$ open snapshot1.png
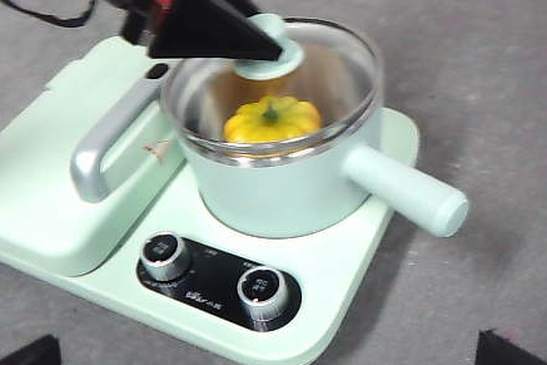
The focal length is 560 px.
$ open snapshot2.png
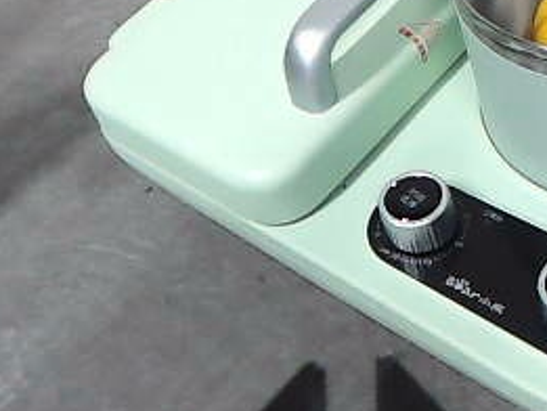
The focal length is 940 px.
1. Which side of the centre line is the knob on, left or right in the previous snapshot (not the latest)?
left
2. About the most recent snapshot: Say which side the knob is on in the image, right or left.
right
